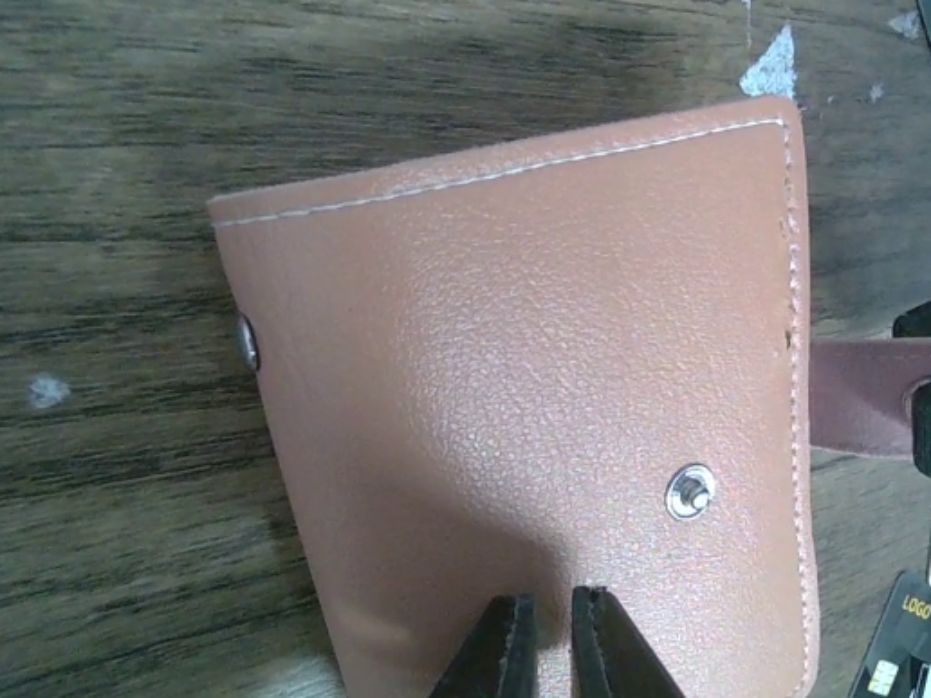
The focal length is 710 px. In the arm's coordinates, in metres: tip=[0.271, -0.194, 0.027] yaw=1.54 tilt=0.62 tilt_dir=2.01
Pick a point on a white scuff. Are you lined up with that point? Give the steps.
White scuff: pixel (773, 74)
Where the gripper would land if it went straight down: (550, 631)
Error right in the image ≈ 0.061 m
Error up in the image ≈ 0.082 m
Image right, in the arm's axes = (cos(yaw), sin(yaw)) = (cos(1.54), sin(1.54)) = (0.031, 1.000)
Image up, in the arm's axes = (-sin(yaw), cos(yaw)) = (-1.000, 0.031)
Move = error right × image right + error up × image up = 0.061 × (0.031, 1.000) + 0.082 × (-1.000, 0.031) = (-0.080, 0.064) m
Goal = tip + move = (0.271, -0.194) + (-0.080, 0.064) = (0.191, -0.130) m
Length of the move = √((-0.080)² + 0.064²) = 0.102 m
Lined up (within 0.02 m)? 0.102 ≥ 0.02, so no
